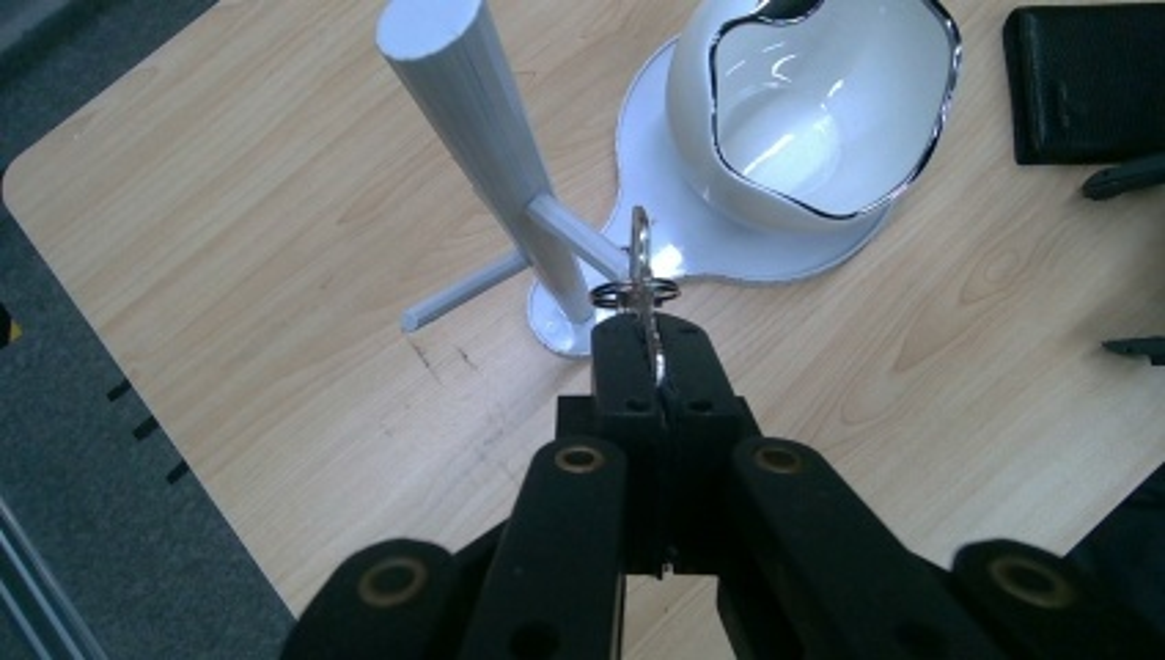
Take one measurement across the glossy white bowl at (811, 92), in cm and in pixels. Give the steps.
Physical span ≈ 13.2 cm
Opposite edges: (669, 115), (943, 115)
Span in the image = 943 - 669 = 274 px
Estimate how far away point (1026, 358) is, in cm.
33.3
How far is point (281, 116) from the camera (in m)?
0.38
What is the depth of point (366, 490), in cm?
34.3
